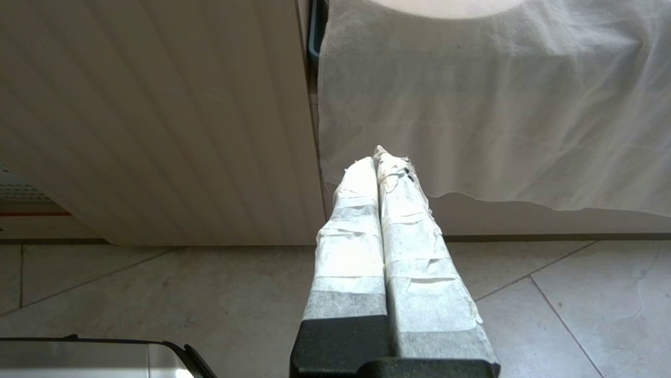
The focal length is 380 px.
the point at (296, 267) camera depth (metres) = 0.721
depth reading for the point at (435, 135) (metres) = 0.441
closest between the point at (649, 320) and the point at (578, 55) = point at (578, 55)
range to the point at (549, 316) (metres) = 0.647
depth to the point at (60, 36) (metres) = 0.324
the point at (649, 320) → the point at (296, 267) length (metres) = 0.631
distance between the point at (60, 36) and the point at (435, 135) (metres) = 0.378
